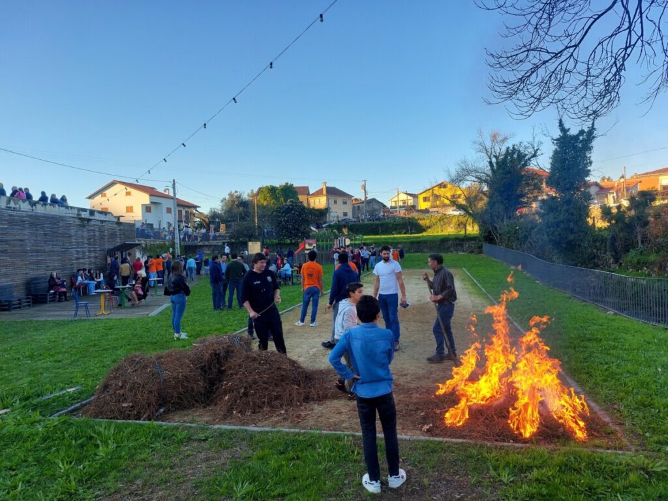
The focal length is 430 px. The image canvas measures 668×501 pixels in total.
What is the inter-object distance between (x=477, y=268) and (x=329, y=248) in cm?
1419

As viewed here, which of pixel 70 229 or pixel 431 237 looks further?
pixel 431 237

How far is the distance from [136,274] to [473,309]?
1354 centimetres

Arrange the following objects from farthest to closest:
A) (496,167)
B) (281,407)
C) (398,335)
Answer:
(496,167) → (398,335) → (281,407)

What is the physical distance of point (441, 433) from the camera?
4453 millimetres

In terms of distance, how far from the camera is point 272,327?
6.62 meters

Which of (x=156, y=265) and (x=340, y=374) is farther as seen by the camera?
(x=156, y=265)

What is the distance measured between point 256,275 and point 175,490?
3553 millimetres

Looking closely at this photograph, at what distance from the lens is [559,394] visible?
4621mm

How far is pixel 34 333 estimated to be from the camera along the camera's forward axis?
10914 mm

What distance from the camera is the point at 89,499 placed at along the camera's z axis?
3.52 m

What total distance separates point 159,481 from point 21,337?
905cm

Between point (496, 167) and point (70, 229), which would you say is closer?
point (70, 229)

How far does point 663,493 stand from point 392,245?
1638 inches

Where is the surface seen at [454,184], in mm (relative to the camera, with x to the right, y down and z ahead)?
(12979, -7070, 46219)

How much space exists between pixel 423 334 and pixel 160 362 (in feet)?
18.9

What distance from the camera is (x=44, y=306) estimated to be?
17.5m

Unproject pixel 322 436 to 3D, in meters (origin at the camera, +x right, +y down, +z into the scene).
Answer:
(-0.12, 1.91, 4.42)

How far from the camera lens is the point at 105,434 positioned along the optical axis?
4.57m

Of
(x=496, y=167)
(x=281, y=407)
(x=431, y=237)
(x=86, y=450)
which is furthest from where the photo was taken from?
(x=431, y=237)

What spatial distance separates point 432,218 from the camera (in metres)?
56.6

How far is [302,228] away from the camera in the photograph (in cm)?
4359

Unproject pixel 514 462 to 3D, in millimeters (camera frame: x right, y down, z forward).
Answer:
(1577, 1851, 3748)
